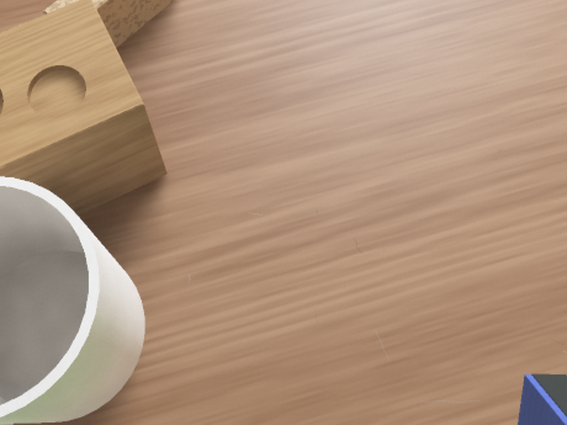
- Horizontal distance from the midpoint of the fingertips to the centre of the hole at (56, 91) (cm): 12.5
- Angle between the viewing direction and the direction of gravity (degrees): 18
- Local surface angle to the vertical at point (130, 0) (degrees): 0
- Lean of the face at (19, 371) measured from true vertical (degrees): 90
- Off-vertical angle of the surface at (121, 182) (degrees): 0
